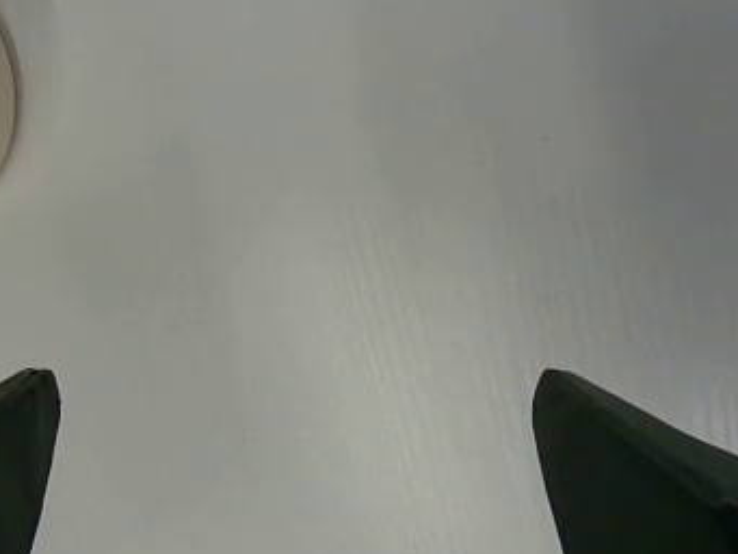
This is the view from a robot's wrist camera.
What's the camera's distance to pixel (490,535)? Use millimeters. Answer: The depth is 329 mm.
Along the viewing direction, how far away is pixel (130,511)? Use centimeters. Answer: About 38.7 cm.
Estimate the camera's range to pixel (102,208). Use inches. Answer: Around 14.4 in.
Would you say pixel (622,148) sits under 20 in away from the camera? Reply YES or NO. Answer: YES
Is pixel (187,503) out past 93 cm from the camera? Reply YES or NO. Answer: NO
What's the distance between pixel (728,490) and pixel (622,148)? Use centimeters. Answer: Somewhere around 21.5 cm.
